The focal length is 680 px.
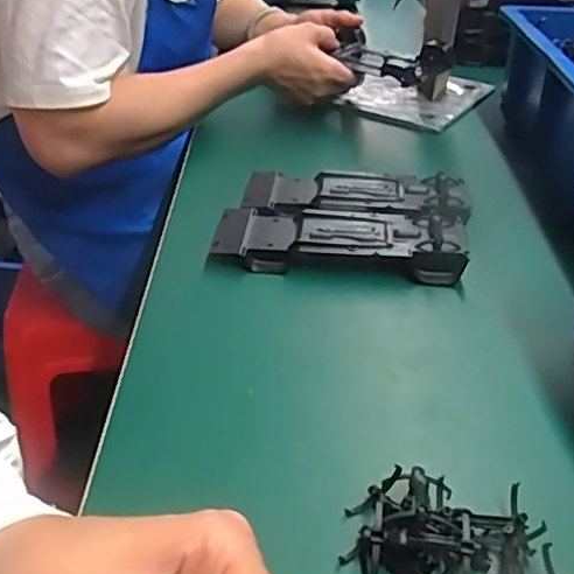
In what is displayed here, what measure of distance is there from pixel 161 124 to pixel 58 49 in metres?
0.12

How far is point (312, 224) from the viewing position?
55.3cm

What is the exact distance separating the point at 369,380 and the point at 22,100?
424 millimetres

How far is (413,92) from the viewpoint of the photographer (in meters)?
0.86

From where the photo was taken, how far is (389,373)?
1.414ft

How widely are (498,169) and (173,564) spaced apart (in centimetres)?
60.1

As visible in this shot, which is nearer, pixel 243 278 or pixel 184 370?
pixel 184 370

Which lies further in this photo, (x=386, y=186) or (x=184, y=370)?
(x=386, y=186)

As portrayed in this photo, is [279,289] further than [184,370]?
Yes

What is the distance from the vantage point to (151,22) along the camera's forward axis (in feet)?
2.47

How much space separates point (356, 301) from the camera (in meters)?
0.50

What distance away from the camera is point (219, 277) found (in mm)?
522

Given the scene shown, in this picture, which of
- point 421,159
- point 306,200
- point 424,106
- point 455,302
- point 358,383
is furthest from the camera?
point 424,106

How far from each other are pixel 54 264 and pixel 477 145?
530 mm

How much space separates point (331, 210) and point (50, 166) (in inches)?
11.61

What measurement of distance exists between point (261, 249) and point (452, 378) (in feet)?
0.59

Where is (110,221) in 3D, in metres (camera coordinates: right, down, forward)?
(-0.202, -0.075, 0.792)

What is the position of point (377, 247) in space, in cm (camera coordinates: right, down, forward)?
(7.0, -3.0, 52.2)

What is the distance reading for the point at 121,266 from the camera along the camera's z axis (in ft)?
2.66

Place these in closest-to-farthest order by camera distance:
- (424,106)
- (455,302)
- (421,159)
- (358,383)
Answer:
(358,383) < (455,302) < (421,159) < (424,106)

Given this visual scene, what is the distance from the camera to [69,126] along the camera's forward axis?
652 millimetres

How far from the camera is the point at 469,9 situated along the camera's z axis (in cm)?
100.5

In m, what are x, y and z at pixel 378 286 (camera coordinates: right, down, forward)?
(0.069, 0.000, 0.512)
